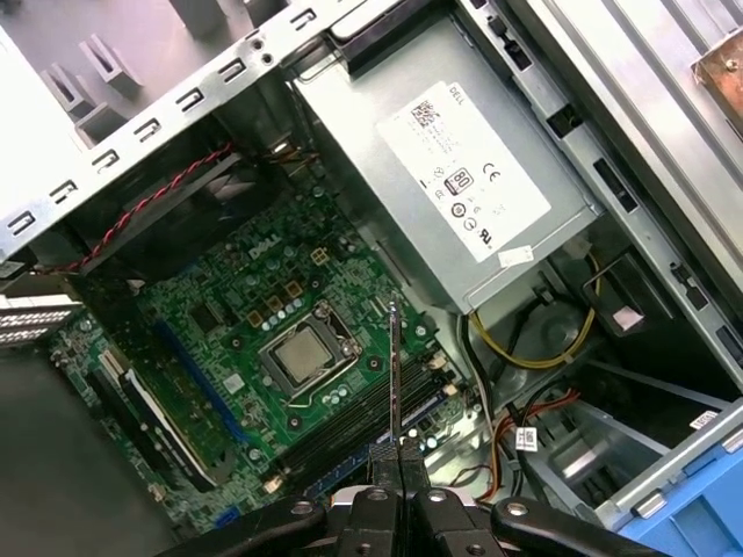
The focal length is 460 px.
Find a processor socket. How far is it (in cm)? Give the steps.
Position in the image: (316, 348)
Opposite edges: (276, 381), (345, 326)
Size in the image = √((345 - 276)² + (381 - 326)²) = 88 px
True size ≈ 6.6 cm
Depth = focal length × true size / size in the image = 460 × 6.6 / 88 = 34.5 cm
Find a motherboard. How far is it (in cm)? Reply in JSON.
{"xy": [233, 374], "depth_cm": 34.9}
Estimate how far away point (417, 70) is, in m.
0.211
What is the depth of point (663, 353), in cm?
26.0
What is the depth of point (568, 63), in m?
0.193
